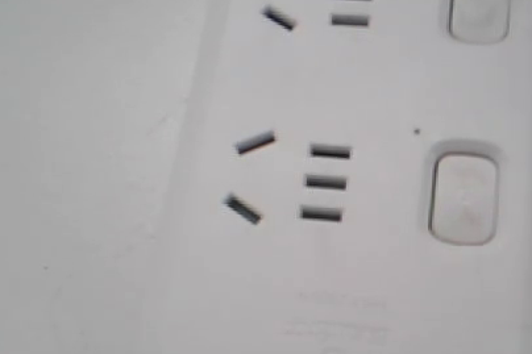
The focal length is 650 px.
If the switch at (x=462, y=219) tows the power strip behind it, which way is the pair heading in the image, left or right?
A. right
B. left
A
Looking at a transparency of this image from the side where it reads correctly, is the switch to the right or left?
A. left
B. right
B
Which side of the photo, top or bottom, should a crop start from so that the switch disappears before the power strip?
A. top
B. bottom
A
